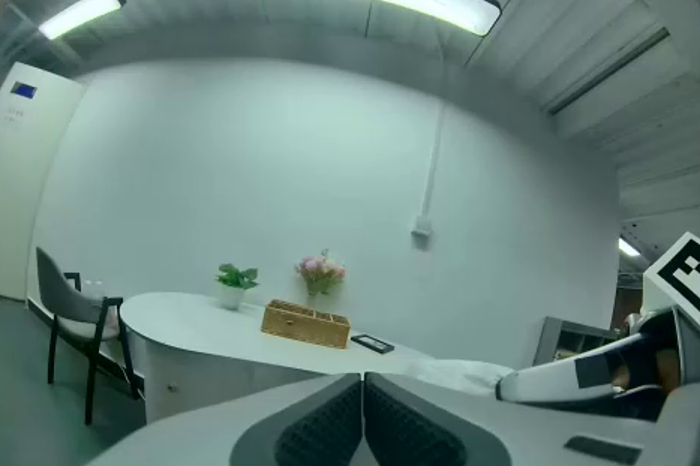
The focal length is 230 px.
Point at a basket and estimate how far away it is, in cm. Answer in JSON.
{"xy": [291, 321], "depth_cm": 78.7}
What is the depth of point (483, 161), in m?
1.292
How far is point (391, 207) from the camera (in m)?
1.208
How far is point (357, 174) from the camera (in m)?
1.184
